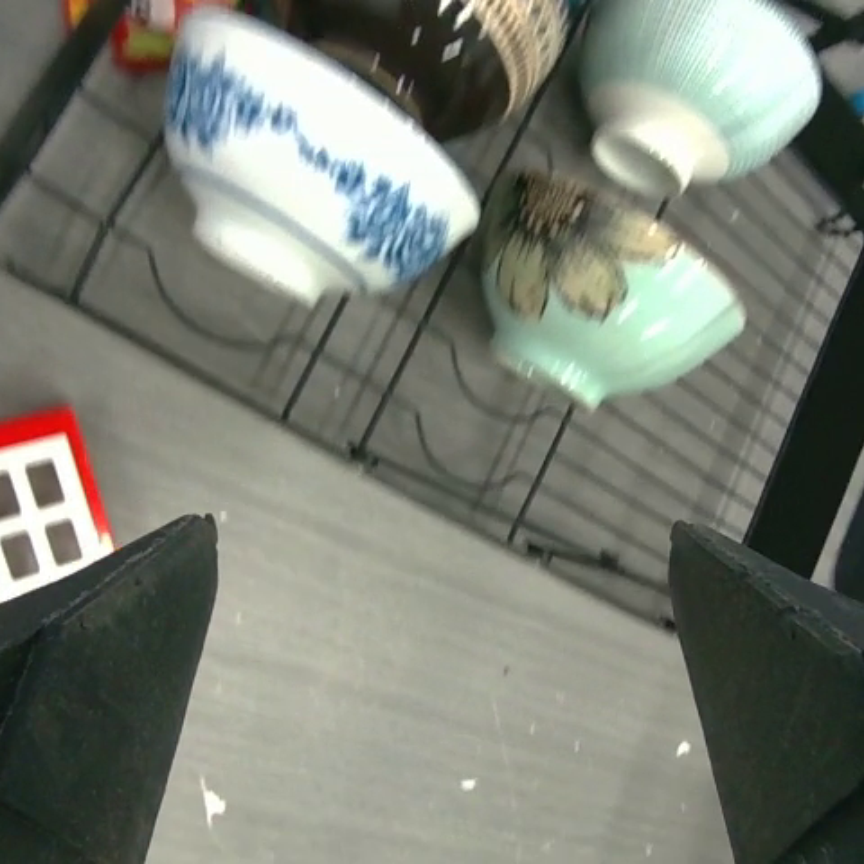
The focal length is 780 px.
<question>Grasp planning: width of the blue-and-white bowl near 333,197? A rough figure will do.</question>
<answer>Something like 98 mm.</answer>
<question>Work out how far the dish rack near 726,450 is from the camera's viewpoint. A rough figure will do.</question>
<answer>About 465 mm.</answer>
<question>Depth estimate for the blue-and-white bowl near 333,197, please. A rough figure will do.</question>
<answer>I'd say 231 mm.</answer>
